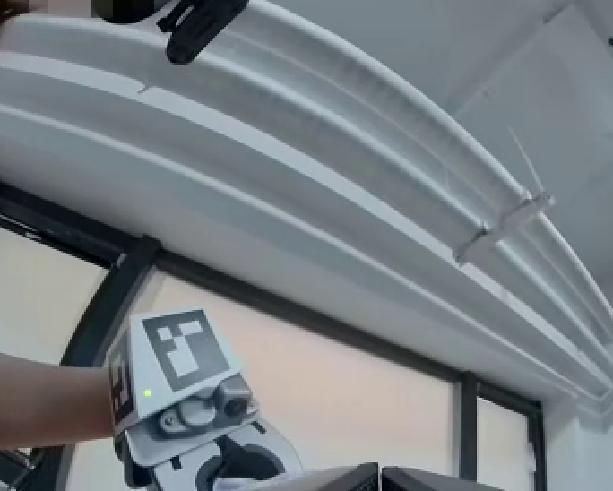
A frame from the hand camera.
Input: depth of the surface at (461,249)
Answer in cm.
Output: 92.4
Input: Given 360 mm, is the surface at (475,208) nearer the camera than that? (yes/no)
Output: No.
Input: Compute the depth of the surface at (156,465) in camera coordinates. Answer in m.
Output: 0.128
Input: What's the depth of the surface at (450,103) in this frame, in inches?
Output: 60.9
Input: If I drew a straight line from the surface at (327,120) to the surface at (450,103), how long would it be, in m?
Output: 1.222
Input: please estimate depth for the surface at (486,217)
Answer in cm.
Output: 87.2
